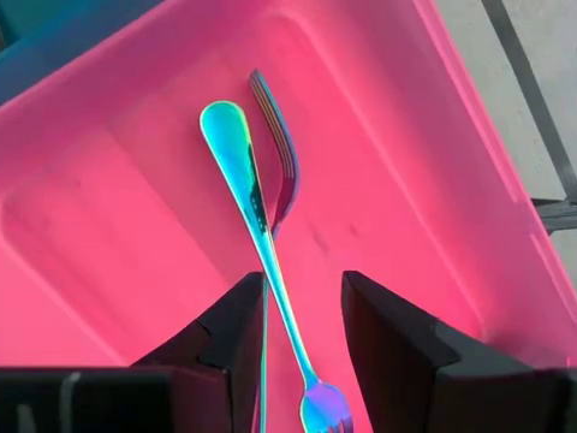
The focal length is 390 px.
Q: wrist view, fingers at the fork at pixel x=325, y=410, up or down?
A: down
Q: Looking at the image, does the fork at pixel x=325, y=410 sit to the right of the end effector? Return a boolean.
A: true
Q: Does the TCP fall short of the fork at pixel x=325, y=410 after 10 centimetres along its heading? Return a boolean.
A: false
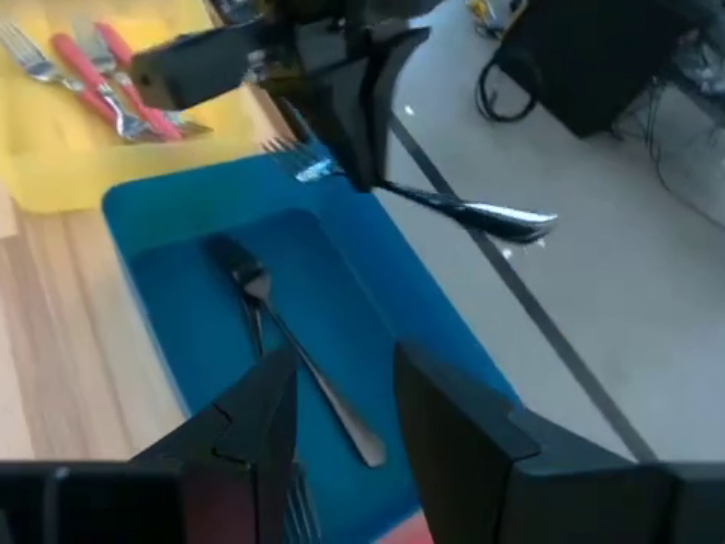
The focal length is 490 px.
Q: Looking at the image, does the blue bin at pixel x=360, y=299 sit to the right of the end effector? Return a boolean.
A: true
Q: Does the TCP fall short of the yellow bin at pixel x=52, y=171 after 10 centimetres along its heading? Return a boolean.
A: true
